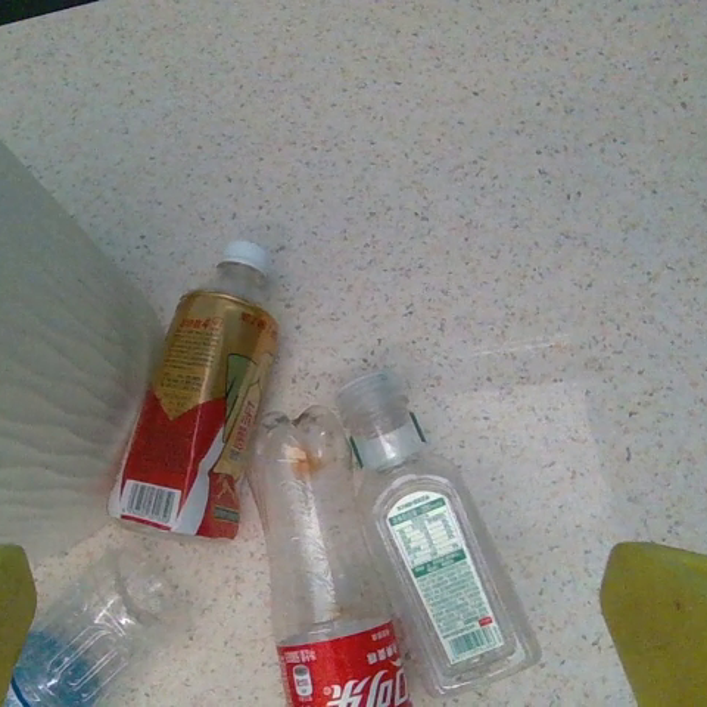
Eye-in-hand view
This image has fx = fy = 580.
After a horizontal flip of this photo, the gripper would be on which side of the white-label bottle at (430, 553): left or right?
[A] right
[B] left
A
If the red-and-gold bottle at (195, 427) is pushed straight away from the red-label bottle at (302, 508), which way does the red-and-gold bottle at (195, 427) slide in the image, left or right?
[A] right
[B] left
B
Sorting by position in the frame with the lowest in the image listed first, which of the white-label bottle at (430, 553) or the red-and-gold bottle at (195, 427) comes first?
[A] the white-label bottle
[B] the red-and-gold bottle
A
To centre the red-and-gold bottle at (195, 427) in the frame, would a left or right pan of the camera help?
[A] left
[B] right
A
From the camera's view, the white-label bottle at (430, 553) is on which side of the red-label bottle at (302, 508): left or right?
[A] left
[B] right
B
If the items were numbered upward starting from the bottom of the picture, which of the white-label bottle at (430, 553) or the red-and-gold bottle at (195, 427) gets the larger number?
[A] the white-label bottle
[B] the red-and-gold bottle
B
